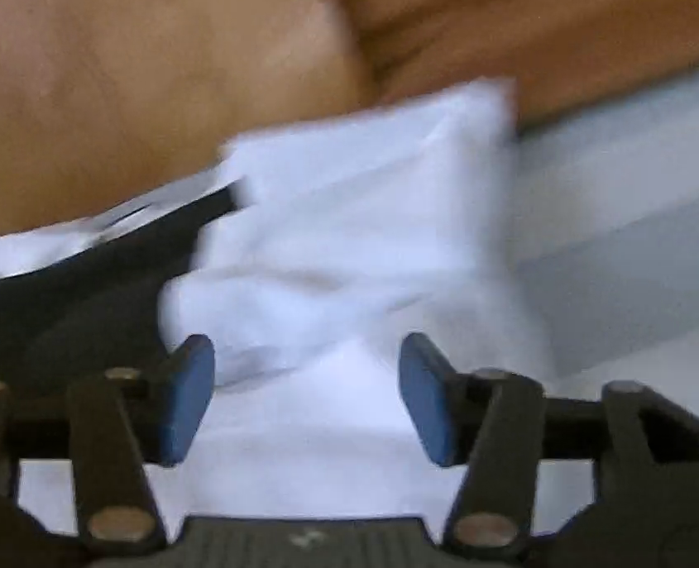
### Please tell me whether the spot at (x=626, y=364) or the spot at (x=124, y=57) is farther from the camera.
The spot at (x=124, y=57)

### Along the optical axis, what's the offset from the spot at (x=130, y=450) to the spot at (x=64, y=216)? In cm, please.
Approximately 32.4 centimeters

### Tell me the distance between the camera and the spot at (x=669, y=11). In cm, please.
Approximately 30.4 centimeters

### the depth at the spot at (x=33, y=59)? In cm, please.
Approximately 34.1 centimeters

